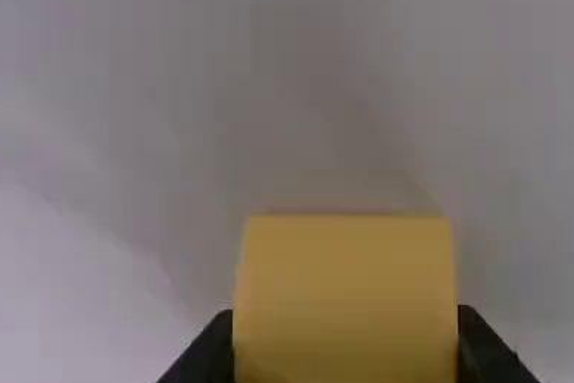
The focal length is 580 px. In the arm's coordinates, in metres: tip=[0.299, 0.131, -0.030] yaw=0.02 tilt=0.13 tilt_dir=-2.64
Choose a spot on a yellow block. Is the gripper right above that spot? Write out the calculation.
Yellow block: at (345, 315)
Where the gripper would land: (350, 340)
Gap right in the image ≈ 0.000 m
Gap up in the image ≈ 0.016 m
Image right, in the arm's axes = (cos(yaw), sin(yaw)) = (cos(0.02), sin(0.02)) = (1.000, 0.020)
Image up, in the arm's axes = (-sin(yaw), cos(yaw)) = (-0.020, 1.000)
Move = gap right × image right + gap up × image up = 0.000 × (1.000, 0.020) + 0.016 × (-0.020, 1.000) = (0.000, 0.016) m
Target = tip + move = (0.299, 0.131) + (0.000, 0.016) = (0.299, 0.147) m
Length of the move = √(0.000² + 0.016²) = 0.016 m
Lined up (within 0.02 m)? 0.016 < 0.02, so yes
